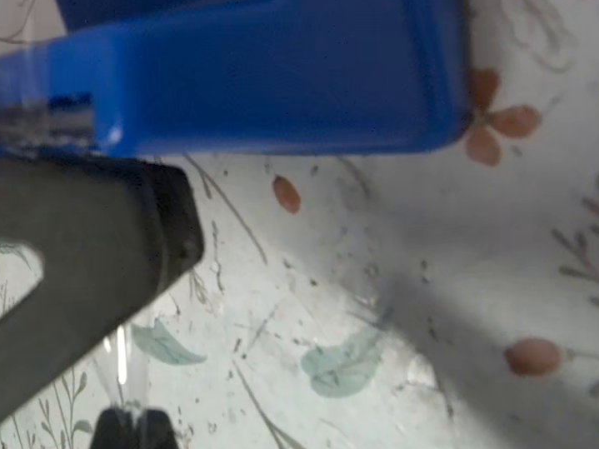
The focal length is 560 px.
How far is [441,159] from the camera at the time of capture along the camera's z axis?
0.355ft

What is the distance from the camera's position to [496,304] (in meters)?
0.11

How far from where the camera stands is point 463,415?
116 mm

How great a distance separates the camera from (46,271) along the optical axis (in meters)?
0.06

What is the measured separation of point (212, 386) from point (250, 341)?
2.0cm

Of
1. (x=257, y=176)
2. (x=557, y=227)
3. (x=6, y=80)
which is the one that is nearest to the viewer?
(x=6, y=80)

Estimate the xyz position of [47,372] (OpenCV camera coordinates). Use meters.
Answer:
(-0.030, 0.017, 0.064)

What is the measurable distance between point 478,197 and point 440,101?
0.067 feet

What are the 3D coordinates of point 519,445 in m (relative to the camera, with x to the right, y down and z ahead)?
(0.033, 0.032, 0.112)

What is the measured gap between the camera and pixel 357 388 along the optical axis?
5.03 inches

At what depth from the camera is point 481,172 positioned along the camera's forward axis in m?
0.10

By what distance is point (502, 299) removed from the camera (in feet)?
0.35

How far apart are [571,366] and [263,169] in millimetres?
62

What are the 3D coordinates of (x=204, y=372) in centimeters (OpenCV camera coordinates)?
(-2.6, 3.6, 15.4)

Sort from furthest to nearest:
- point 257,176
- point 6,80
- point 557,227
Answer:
1. point 257,176
2. point 557,227
3. point 6,80

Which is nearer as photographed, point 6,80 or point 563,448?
point 6,80

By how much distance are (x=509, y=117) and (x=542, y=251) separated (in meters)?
0.02

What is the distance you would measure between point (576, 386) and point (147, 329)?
0.344 ft

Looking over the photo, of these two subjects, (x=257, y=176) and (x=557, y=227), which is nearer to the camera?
(x=557, y=227)

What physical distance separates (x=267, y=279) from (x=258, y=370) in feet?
0.07

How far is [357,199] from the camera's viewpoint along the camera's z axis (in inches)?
4.67

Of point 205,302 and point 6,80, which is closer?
point 6,80

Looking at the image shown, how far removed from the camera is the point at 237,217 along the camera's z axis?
13.7 cm
